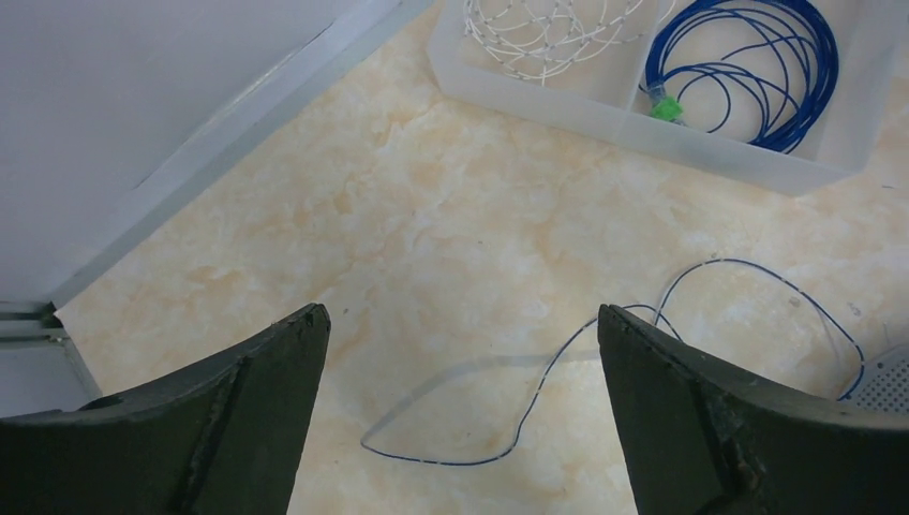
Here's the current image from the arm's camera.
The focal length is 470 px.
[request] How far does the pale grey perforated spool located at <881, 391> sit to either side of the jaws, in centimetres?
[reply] About 28.3 cm to the right, I think.
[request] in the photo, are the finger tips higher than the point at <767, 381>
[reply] Yes.
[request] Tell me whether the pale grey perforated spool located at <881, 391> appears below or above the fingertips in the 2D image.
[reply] The pale grey perforated spool located at <881, 391> appears below the fingertips in the 2D image.
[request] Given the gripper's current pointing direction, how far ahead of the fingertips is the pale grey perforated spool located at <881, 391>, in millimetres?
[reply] The pale grey perforated spool located at <881, 391> is 50 mm ahead.
